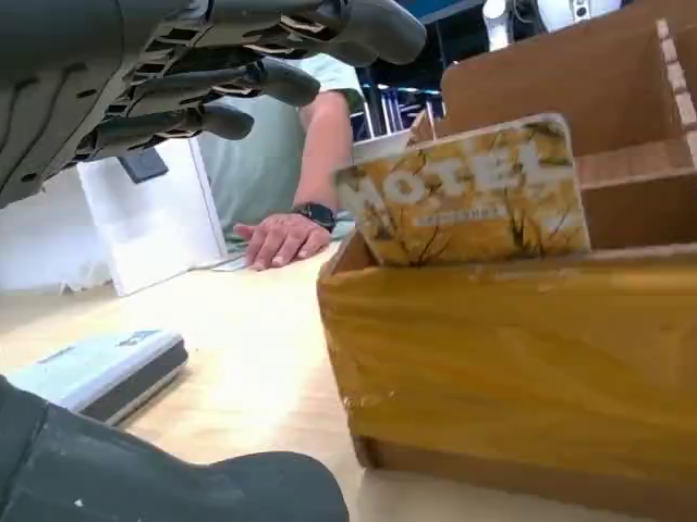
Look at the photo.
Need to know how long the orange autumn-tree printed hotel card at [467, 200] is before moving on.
I make the orange autumn-tree printed hotel card at [467, 200] about 5.2 centimeters.

